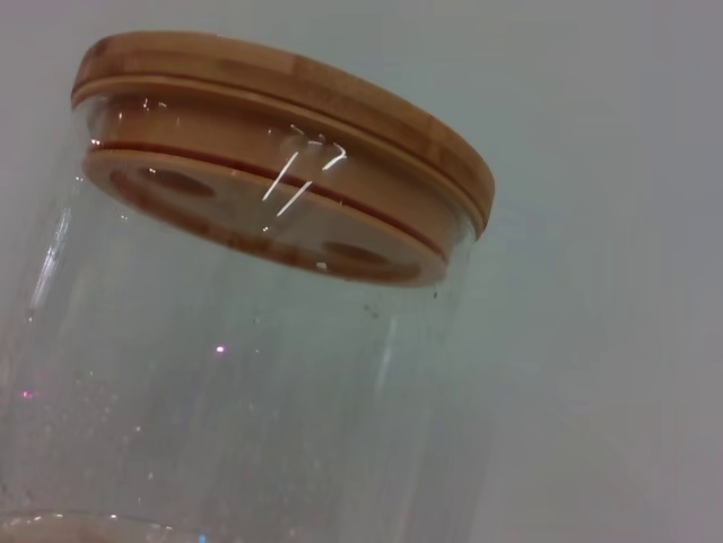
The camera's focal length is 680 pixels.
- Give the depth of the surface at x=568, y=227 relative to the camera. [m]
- Depth: 0.360 m.
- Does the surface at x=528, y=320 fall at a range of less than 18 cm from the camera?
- no
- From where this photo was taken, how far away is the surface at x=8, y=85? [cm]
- Close to 28.5 cm.
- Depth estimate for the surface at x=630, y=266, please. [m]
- It's roughly 0.348 m from the lens.
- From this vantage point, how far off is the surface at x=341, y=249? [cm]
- The camera is 27.9 cm from the surface at x=341, y=249.
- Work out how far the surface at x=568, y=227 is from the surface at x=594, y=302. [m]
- Roughly 0.042 m in a straight line.
